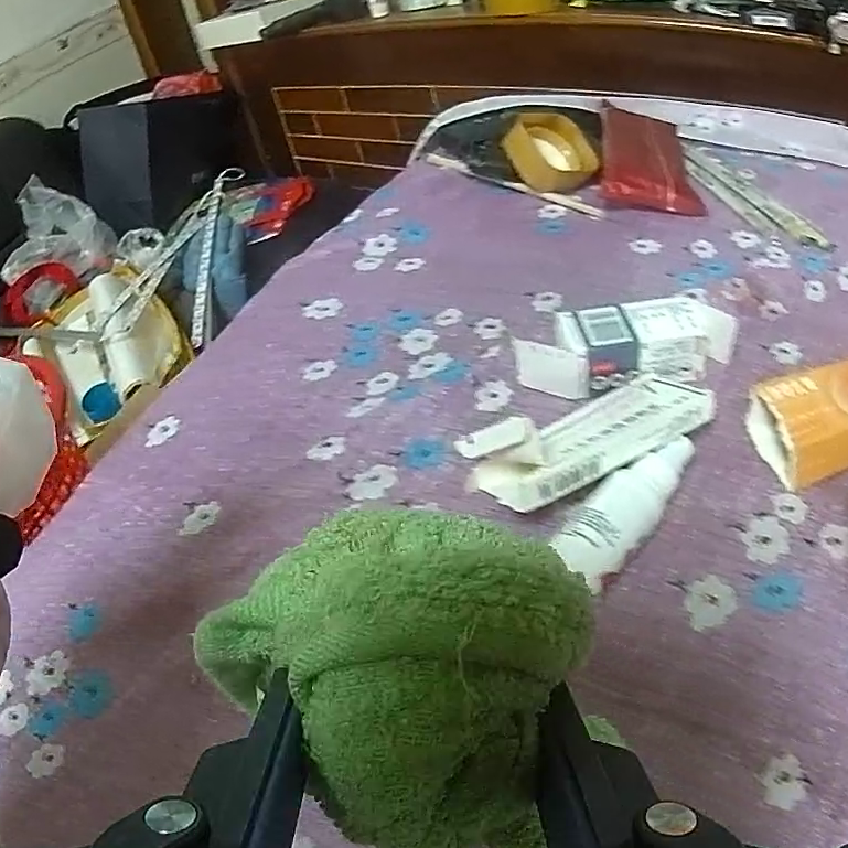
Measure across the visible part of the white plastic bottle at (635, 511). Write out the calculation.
True size: about 2.9 cm
Edges: (603, 483), (654, 528)
Apparent size = sqrt((654 - 603)^2 + (528 - 483)^2) = 68 px
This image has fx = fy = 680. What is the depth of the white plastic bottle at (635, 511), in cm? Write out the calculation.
Depth = focal length * true size / apparent size = 680 * 2.9 / 68 = 29.0 cm
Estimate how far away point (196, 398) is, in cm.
41.2
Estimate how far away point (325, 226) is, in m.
1.08
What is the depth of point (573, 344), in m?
0.34
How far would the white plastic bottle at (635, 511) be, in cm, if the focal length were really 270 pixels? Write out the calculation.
Depth = focal length * true size / apparent size = 270 * 2.9 / 68 = 11.5 cm
